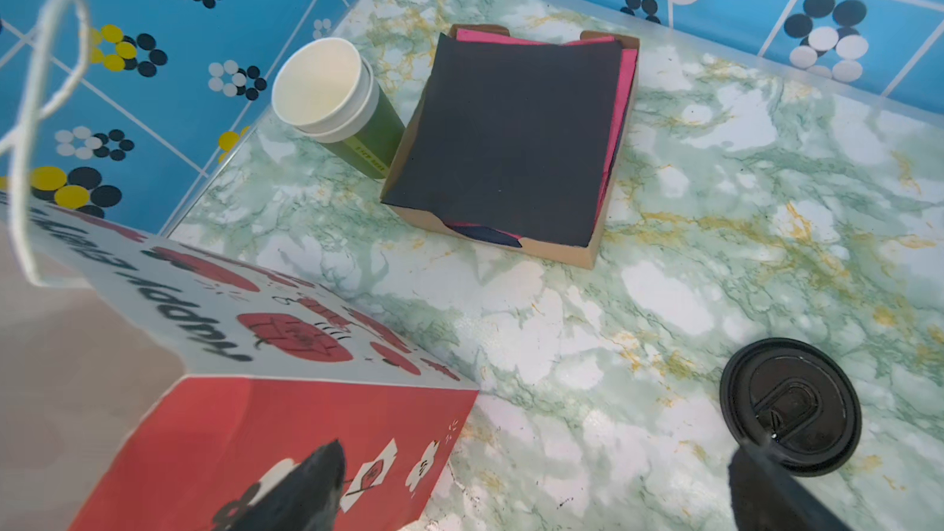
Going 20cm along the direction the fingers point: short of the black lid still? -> nope
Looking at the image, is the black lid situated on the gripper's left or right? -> right
